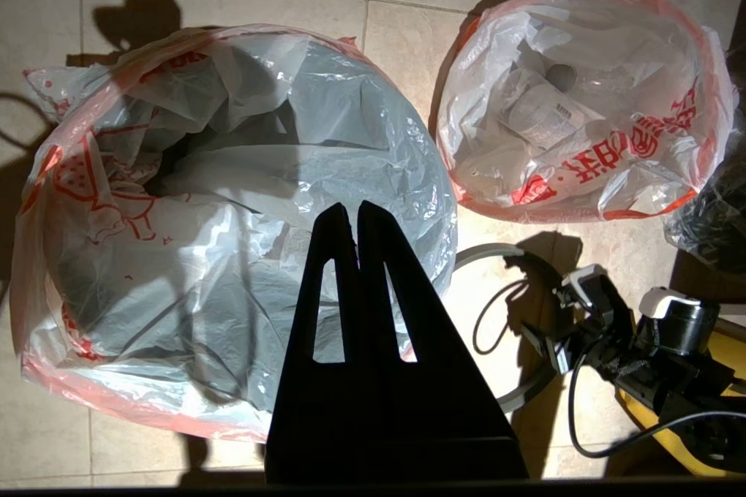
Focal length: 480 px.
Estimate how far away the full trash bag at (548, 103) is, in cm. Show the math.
True span ≈ 28.9 cm
Opposite edges: (437, 103), (737, 103)
Span in pixels = 737 - 437 = 300 px
Depth = focal length * true span / span in pixels = 480 * 28.9 / 300 = 46.2 cm
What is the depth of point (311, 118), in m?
0.298
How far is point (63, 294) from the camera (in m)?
0.283
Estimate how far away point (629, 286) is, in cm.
69.1
